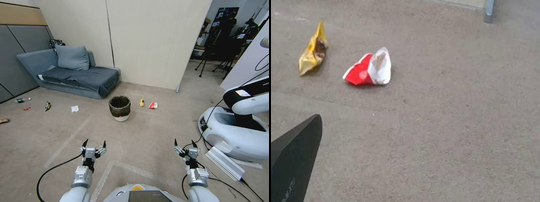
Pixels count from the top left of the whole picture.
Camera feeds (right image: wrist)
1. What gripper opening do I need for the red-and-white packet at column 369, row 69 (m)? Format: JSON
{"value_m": 0.117}
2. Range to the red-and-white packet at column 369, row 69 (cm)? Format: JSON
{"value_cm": 92.2}
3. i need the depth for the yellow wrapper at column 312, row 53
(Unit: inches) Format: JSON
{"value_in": 38.5}
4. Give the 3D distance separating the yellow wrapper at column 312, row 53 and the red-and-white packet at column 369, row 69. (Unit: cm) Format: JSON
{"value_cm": 19.7}
